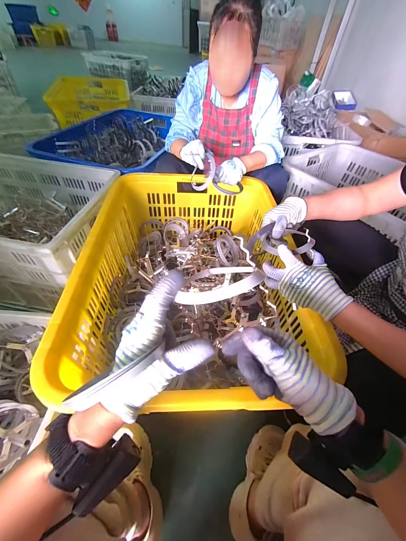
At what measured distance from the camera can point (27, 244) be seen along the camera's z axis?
617 millimetres

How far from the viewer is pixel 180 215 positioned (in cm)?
104.4

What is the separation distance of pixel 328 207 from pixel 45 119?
6.931 feet

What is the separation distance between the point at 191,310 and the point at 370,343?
1.496ft

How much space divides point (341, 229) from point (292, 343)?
630 mm

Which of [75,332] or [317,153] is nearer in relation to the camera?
[75,332]

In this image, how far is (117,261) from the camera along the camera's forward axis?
82.0 centimetres

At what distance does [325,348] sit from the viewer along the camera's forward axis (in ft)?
1.54

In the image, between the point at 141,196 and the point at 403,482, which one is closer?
the point at 403,482

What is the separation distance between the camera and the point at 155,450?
2.103ft

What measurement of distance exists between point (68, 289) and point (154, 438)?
494 millimetres

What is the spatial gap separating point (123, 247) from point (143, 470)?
0.69m

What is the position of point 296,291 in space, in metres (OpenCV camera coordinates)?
(0.179, 0.040, 0.431)

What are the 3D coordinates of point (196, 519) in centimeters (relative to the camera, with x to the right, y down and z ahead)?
(-1.8, 64.0, 58.2)

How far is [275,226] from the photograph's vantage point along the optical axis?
0.54m

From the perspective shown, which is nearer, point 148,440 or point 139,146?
point 148,440

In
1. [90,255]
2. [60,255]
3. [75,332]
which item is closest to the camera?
[75,332]

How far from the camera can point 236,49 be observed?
69.3 cm

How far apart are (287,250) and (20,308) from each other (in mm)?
1018

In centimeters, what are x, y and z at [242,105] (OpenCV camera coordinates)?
(15.8, -66.5, 90.8)

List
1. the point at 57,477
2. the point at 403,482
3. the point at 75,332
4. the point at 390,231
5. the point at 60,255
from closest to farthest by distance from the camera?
the point at 57,477
the point at 403,482
the point at 75,332
the point at 60,255
the point at 390,231

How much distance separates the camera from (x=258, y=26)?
700 millimetres

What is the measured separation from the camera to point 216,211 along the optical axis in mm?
1042
